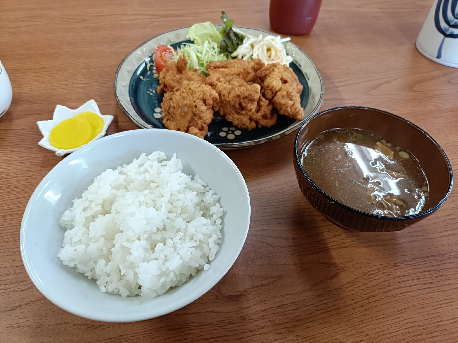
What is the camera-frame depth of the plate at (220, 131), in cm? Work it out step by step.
Opposite edges: (114, 87), (323, 87)
Actual size parallel to the image plane ≈ 24.4 cm
Size in pixels = 323 − 114 = 209 px
Focal length ≈ 330 px
Depth = focal length × actual size / size in pixels = 330 × 24.4 / 209 = 38.5 cm
